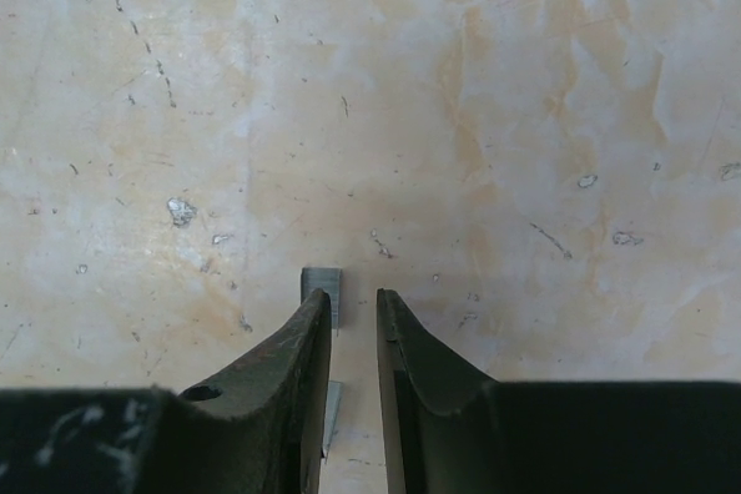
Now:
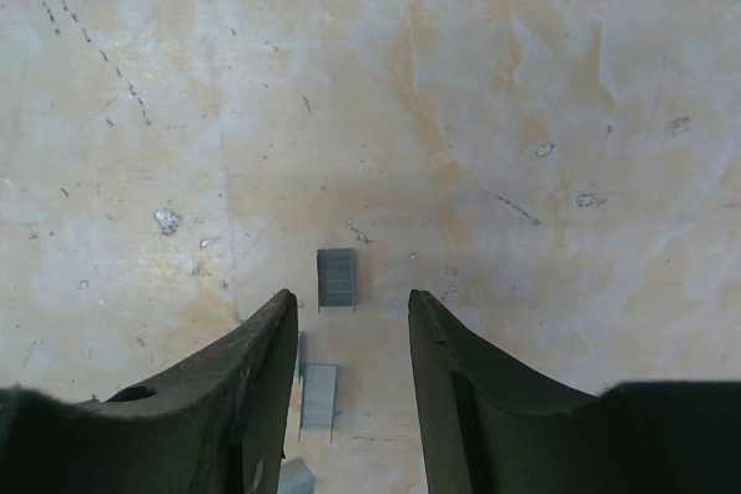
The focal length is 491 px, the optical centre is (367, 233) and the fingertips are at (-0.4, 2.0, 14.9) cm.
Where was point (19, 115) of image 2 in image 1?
[35, 81]
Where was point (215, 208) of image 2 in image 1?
[233, 204]
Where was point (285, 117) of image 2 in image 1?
[320, 116]
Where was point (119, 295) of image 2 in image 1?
[118, 284]
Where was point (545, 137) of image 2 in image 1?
[589, 168]
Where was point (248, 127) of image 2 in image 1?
[280, 122]
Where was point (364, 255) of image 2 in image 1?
[385, 270]
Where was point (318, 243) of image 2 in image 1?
[338, 253]
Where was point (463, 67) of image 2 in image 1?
[514, 85]
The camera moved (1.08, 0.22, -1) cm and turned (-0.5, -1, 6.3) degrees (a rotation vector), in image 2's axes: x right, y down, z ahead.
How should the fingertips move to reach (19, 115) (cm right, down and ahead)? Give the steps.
In image 1: (35, 81)
Lens distortion: small
Corrected for the turn = (35, 81) rotated by (0.5, 1, -6.3) degrees = (32, 115)
Shift in x = 32 - 19 = 13 px
Pixels from centre = 32 - 367 = -335 px
Depth = (focal length × move right - pixels from centre × move ahead) / shift = (491 × 1.08 - (-335) × (-1)) / 13 = (530.28 - 335) / 13 = 195.28 / 13 = 15.0 cm
Right of the camera ≈ -10.8 cm
Down from the camera ≈ -3.7 cm
Offset = (right, down, depth) - fingertips = (-10.8, -3.7, 15.0) - (-0.4, 2.0, 14.9) = (-10.4, -5.7, 0.1) cm
Between the fingers? no
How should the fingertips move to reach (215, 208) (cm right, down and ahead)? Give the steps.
In image 1: (233, 204)
Lens distortion: small
Corrected for the turn = (233, 204) rotated by (0.5, 1, -6.3) degrees = (240, 214)
Shift in x = 240 - 215 = 25 px
Pixels from centre = 240 - 367 = -127 px
Depth = (focal length × move right - pixels from centre × move ahead) / shift = (491 × 1.08 - (-127) × (-1)) / 25 = (530.28 - 127) / 25 = 403.28 / 25 = 16.1 cm
Right of the camera = (x - centre x) × depth / focal length = (215 - 367) × 16.1 / 491 = -5.0 cm
Down from the camera = (y - centre y) × depth / focal length = (208 - 233) × 16.1 / 491 = -0.8 cm
Offset = (right, down, depth) - fingertips = (-5.0, -0.8, 16.1) - (-0.4, 2.0, 14.9) = (-4.6, -2.8, 1.2) cm
Between the fingers? no
